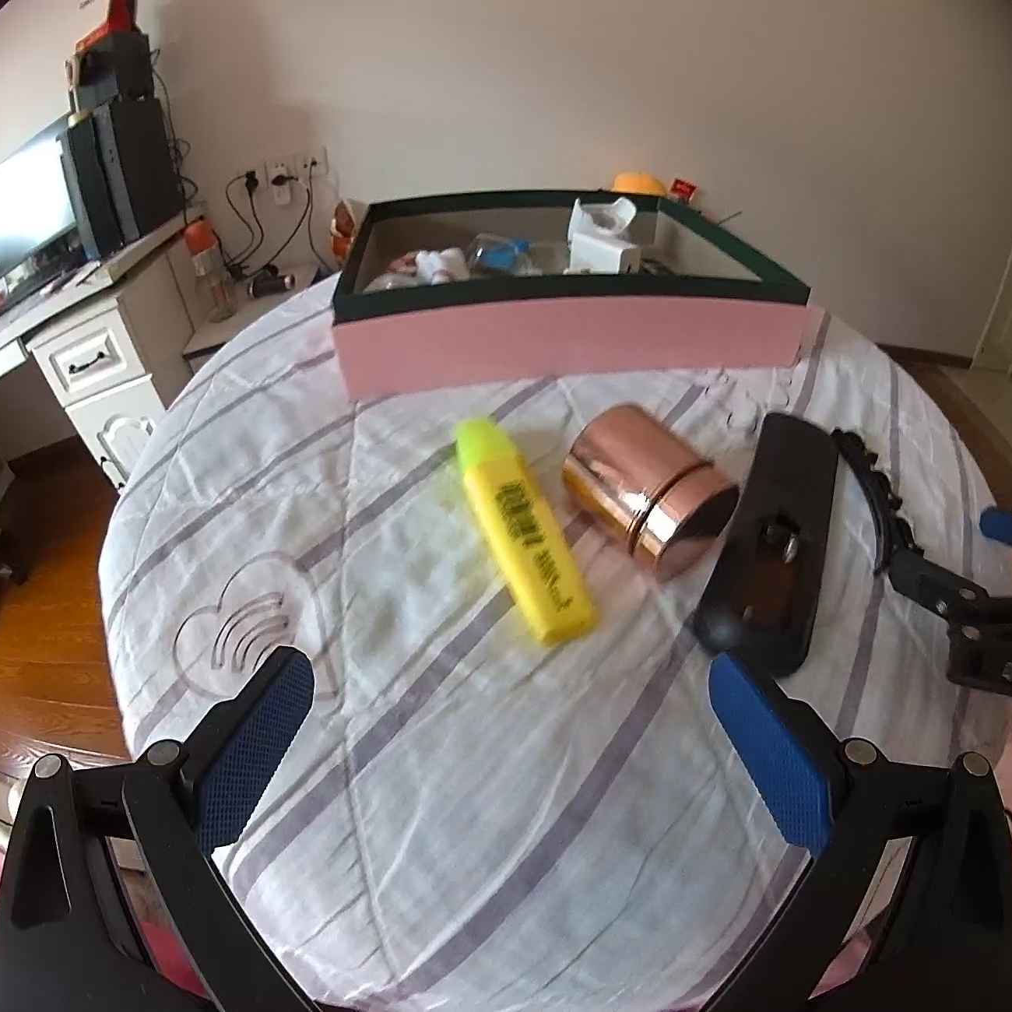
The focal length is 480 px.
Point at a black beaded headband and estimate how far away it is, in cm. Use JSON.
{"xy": [867, 483], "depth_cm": 18.8}
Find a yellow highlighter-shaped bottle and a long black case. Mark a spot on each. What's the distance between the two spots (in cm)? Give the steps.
Yellow highlighter-shaped bottle: at (528, 536), depth ≈ 16.5 cm
Long black case: at (773, 545), depth ≈ 16.4 cm
Difference across the image ≈ 9.5 cm
Depth difference = 16.5 − 16.4 = 0.1 cm
Distance = √(difference across the image² + depth difference²) = √(9.5² + 0.1²) = 9.5 cm
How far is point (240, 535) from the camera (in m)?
0.179
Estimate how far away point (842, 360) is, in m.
0.278
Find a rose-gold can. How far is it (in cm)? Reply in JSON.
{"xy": [647, 491], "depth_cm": 15.3}
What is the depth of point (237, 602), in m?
0.158
